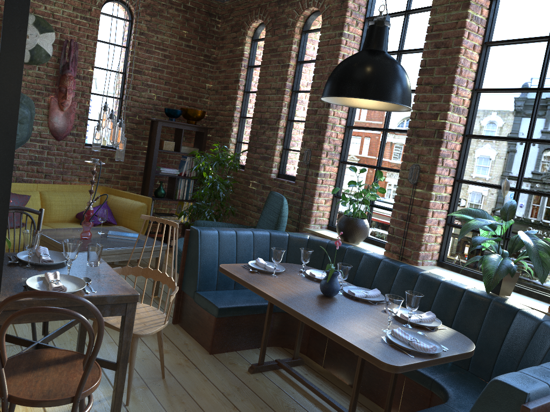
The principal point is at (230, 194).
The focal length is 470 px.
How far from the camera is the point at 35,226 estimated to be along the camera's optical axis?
3.08 meters

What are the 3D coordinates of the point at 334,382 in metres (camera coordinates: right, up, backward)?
(0.72, -1.30, -3.26)

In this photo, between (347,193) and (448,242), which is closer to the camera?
(448,242)

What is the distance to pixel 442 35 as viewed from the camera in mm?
3504

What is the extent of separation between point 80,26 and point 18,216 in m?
2.28

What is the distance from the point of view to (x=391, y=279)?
11.4 ft

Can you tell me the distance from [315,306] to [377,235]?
1.72 m

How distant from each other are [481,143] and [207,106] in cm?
369

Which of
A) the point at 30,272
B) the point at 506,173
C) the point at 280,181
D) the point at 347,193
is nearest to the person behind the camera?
the point at 30,272

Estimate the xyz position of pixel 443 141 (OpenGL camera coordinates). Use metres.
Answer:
(1.55, 0.38, -3.45)

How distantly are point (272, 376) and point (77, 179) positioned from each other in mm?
3501

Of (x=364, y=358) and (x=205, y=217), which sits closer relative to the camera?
(x=364, y=358)

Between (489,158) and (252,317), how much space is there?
2088mm

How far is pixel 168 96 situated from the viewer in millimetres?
6051

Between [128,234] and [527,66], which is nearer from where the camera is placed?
[527,66]

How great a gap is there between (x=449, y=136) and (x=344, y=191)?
1.05m

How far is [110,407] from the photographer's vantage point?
8.49 feet

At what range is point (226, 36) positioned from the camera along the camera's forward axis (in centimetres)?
607

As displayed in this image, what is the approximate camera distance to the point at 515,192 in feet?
10.6

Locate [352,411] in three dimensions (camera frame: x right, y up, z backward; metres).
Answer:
(0.66, -1.18, -2.56)

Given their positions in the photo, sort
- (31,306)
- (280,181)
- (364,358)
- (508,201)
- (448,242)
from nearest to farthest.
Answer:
(31,306), (364,358), (508,201), (448,242), (280,181)

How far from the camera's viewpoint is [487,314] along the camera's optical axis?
2896mm

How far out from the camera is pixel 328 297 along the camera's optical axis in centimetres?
296
